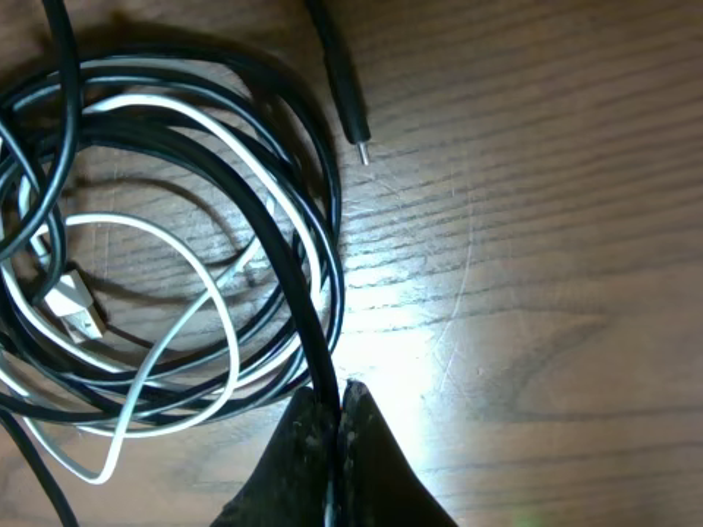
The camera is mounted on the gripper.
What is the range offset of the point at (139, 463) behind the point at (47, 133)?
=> 7.3 cm
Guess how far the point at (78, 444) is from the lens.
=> 19.7 cm
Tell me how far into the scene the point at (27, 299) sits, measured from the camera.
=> 15.6 cm
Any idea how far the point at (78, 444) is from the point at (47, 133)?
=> 13.7 cm
